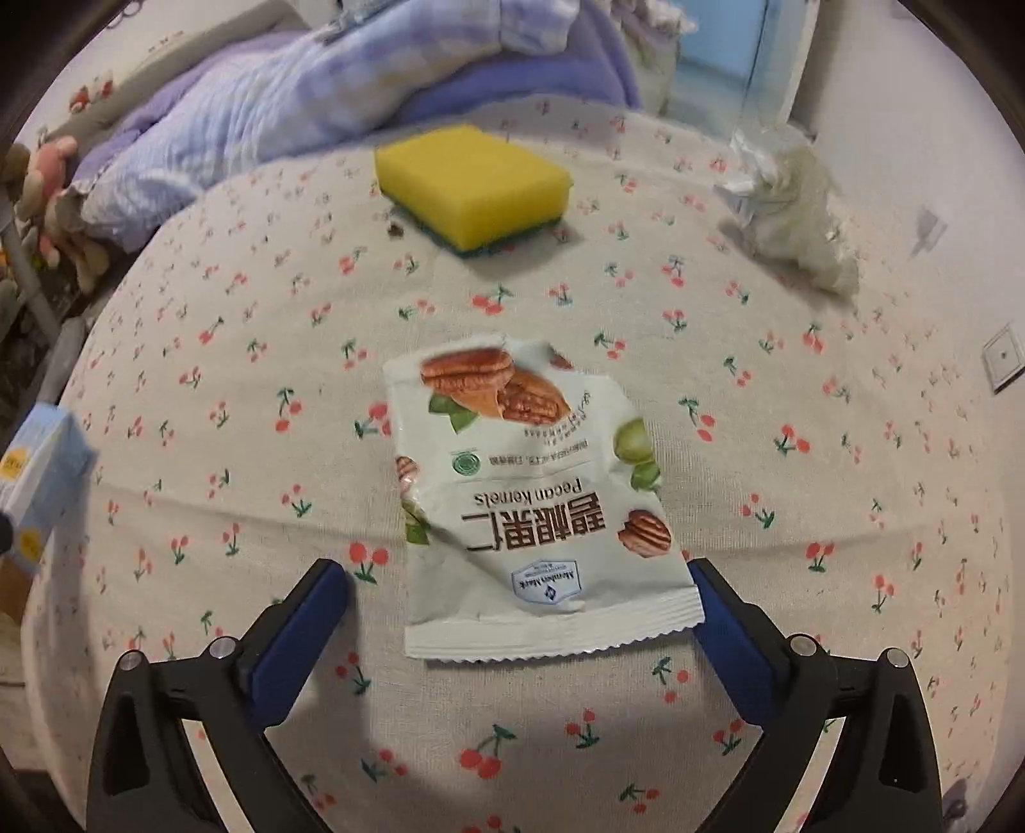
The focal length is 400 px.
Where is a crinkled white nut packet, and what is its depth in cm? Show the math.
Pixel: (542, 548)
Opposite edges: (402, 504), (656, 485)
Span in pixels = √((656 − 402)² + (504 − 485)²) = 255 px
Real span ≈ 6.7 cm
Depth = focal length × real span / span in pixels = 400 × 6.7 / 255 = 10.5 cm
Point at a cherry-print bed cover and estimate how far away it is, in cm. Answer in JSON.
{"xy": [820, 432], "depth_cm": 12.5}
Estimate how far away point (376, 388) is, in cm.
13.2
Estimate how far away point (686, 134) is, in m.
0.20
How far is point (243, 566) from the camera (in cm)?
10.7
